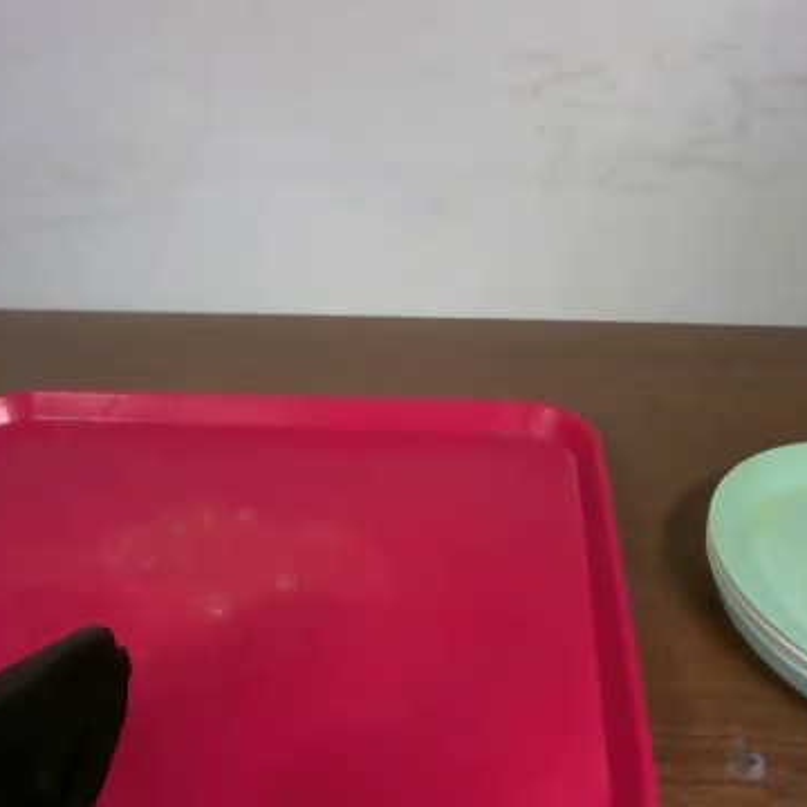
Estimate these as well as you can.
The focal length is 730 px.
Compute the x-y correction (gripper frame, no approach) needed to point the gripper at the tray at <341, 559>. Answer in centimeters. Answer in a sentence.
Move the gripper 6.3 centimetres to the left and 14.8 centimetres down.
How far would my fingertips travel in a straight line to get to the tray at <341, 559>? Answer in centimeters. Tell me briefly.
About 27.3 centimetres.
